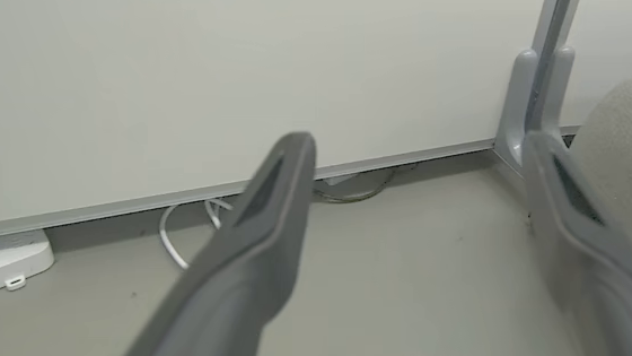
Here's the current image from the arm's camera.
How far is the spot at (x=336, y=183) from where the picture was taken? about 90.0 cm
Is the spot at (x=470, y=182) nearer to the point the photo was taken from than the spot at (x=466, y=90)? no
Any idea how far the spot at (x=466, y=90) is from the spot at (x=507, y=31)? about 10.8 cm
